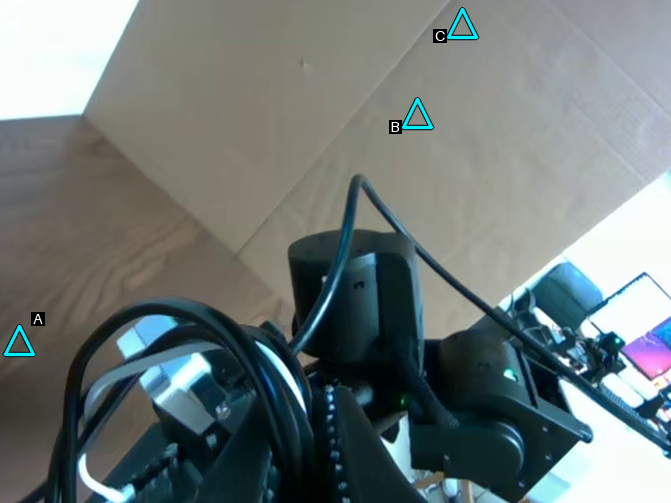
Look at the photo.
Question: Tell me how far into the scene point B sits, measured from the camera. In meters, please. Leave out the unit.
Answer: 0.737

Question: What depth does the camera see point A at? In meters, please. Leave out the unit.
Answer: 0.470

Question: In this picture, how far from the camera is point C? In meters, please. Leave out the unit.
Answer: 0.681

